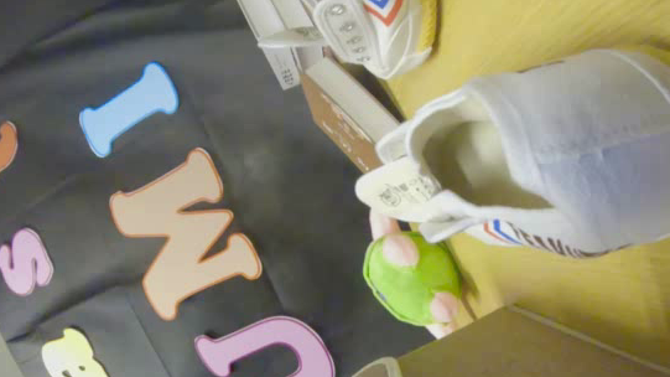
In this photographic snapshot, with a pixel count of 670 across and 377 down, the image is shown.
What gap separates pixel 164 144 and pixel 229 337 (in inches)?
23.07

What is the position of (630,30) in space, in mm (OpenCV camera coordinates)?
(95, -71, 102)

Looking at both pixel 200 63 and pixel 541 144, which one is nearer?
pixel 541 144

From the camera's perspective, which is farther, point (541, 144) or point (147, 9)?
point (147, 9)

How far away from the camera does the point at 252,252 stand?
0.95 m

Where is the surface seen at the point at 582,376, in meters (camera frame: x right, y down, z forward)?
(0.132, 0.107, 0.163)

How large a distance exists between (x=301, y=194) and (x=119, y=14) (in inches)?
34.77

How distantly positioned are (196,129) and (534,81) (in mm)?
976

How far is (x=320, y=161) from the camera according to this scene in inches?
38.04

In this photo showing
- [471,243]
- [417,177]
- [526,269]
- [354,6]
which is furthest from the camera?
[471,243]

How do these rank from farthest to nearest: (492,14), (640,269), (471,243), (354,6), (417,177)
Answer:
(471,243), (417,177), (354,6), (492,14), (640,269)

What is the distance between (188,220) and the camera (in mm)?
959

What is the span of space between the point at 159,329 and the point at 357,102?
855 millimetres

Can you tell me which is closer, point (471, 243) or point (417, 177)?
point (417, 177)

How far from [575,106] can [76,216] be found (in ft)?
3.86

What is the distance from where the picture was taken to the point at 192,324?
3.062 ft

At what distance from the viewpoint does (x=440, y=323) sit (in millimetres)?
469

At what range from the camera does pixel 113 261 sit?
953 mm

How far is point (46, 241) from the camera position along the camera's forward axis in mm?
964

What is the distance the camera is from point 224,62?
0.98 metres

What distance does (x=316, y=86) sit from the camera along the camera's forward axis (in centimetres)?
46.7

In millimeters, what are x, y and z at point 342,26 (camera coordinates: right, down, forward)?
(2, -118, 236)

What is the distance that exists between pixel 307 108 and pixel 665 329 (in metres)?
0.92
